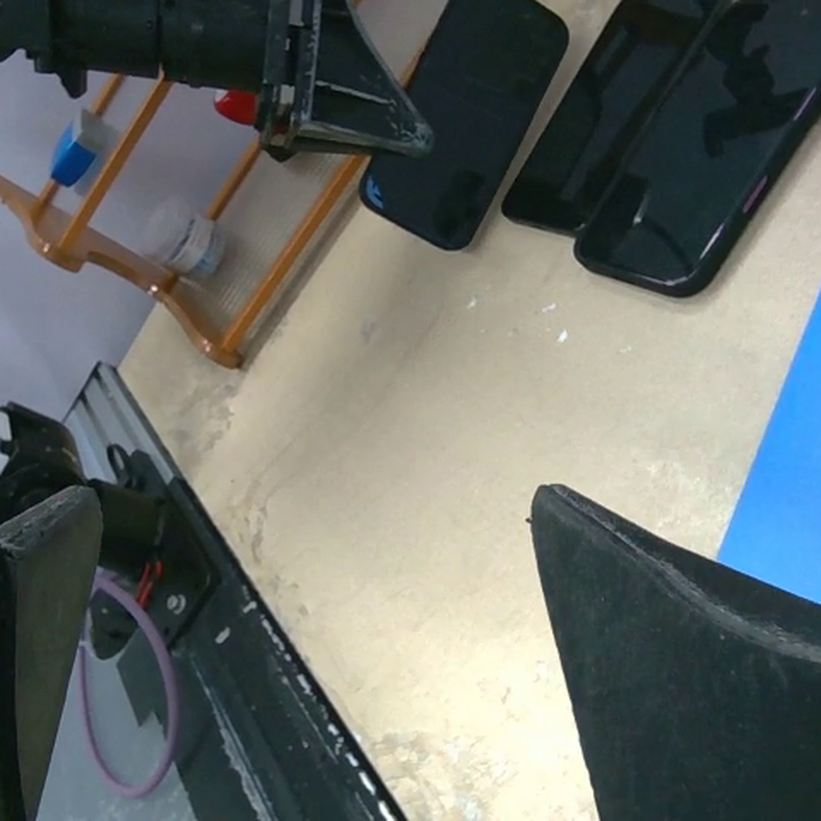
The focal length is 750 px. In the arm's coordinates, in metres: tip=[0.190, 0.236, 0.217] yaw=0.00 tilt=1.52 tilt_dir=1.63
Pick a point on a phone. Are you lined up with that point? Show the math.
Phone: at (649, 35)
Going straight down, the gripper lands at: (726, 684)
Offset right in the image ~ 0.066 m (measured parallel to the ground, though from here the point appears left of the landing spot)
Offset up in the image ~ 0.326 m
Image right, in the arm's axes = (cos(yaw), sin(yaw)) = (cos(0.00), sin(0.00)) = (1.000, 0.000)
Image up, in the arm's axes = (-sin(yaw), cos(yaw)) = (0.000, 1.000)
Move = offset right * image right + offset up * image up = 0.066 * (1.000, 0.000) + 0.326 * (0.000, 1.000) = (0.066, 0.326) m
New position = tip + move = (0.190, 0.236) + (0.066, 0.326) = (0.256, 0.562) m
Length of the move = sqrt(0.066**2 + 0.326**2) = 0.333 m
Lined up (within 0.02 m)? 0.333 >= 0.02, so no
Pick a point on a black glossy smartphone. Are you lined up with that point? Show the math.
Black glossy smartphone: at (750, 93)
Going straight down, the gripper lands at: (726, 684)
Offset right in the image ~ 0.092 m
Offset up in the image ~ 0.245 m
Image right, in the arm's axes = (cos(yaw), sin(yaw)) = (cos(0.00), sin(0.00)) = (1.000, 0.000)
Image up, in the arm's axes = (-sin(yaw), cos(yaw)) = (0.000, 1.000)
Move = offset right * image right + offset up * image up = 0.092 * (1.000, 0.000) + 0.245 * (0.000, 1.000) = (0.092, 0.245) m
New position = tip + move = (0.190, 0.236) + (0.092, 0.245) = (0.282, 0.481) m
Length of the move = sqrt(0.092**2 + 0.245**2) = 0.262 m
Lined up (within 0.02 m)? 0.262 >= 0.02, so no
